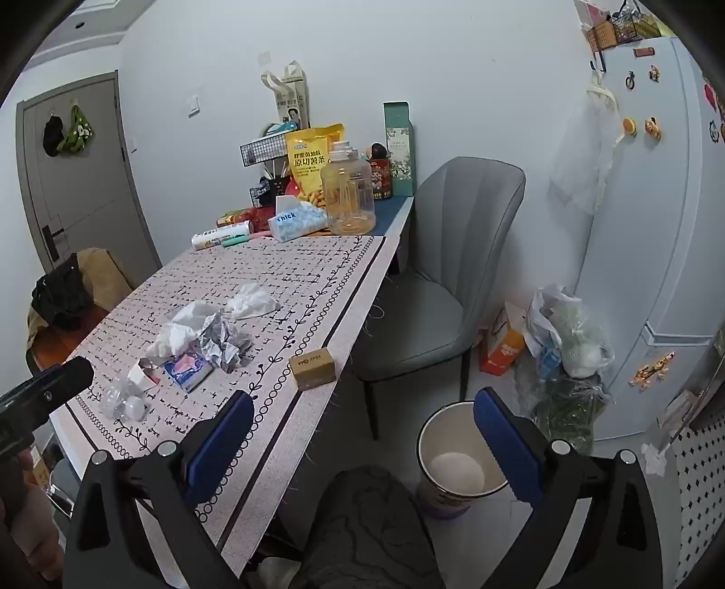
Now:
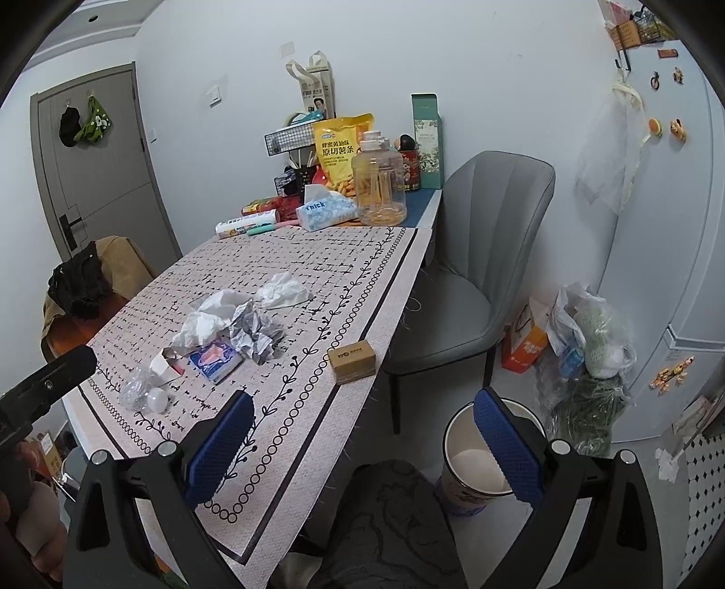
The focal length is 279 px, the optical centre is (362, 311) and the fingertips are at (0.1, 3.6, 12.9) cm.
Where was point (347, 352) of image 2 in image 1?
[307, 359]
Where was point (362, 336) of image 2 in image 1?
[325, 344]
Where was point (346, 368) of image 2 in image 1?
[306, 375]
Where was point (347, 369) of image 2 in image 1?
[307, 375]
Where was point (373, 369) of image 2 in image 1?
[333, 375]
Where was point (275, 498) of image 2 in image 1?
[241, 498]
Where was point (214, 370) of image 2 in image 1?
[186, 378]
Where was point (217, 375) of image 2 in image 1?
[189, 384]
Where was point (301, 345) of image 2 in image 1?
[267, 354]
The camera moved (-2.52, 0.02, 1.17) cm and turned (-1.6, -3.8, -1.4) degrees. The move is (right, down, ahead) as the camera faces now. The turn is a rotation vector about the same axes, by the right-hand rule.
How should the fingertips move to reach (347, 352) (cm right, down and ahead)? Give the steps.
Same point in image 1: (307, 359)
Lens distortion: small
Corrected for the turn = (307, 359) rotated by (1.6, 3.8, 1.4) degrees = (325, 349)
Parallax in x = 325 - 347 = -22 px
Pixels from centre = 325 - 362 = -37 px
Depth = (focal length * move right - pixels from centre * move ahead) / parallax = (279 * (-2.52) - (-37) * 1.17) / (-22) = (-703.08 - (-43.29)) / (-22) = -659.79 / (-22) = 30.0 cm
Right of the camera = (x - centre x) * depth / focal length = (347 - 362) * 30.0 / 279 = -1.6 cm
Down from the camera = (y - centre y) * depth / focal length = (352 - 311) * 30.0 / 279 = 4.4 cm
Offset = (right, down, depth) - fingertips = (-1.6, 4.4, 30.0) - (0.1, 3.6, 12.9) = (-1.7, 0.8, 17.1) cm
Between the fingers? no
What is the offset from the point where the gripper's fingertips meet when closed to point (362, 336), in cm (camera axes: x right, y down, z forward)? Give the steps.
Same point in image 1: (325, 344)
Lens distortion: small
Corrected for the turn = (325, 344) rotated by (1.6, 3.8, 1.4) degrees = (343, 335)
Parallax in x = 343 - 362 = -19 px
Pixels from centre = 343 - 362 = -19 px
Depth = (focal length * move right - pixels from centre * move ahead) / parallax = (279 * (-2.52) - (-19) * 1.17) / (-19) = (-703.08 - (-22.23)) / (-19) = -680.85 / (-19) = 35.8 cm
Right of the camera = (x - centre x) * depth / focal length = (362 - 362) * 35.8 / 279 = 0.0 cm
Down from the camera = (y - centre y) * depth / focal length = (336 - 311) * 35.8 / 279 = 3.2 cm
Offset = (right, down, depth) - fingertips = (0.0, 3.2, 35.8) - (0.1, 3.6, 12.9) = (-0.1, -0.4, 22.9) cm
Between the fingers? no
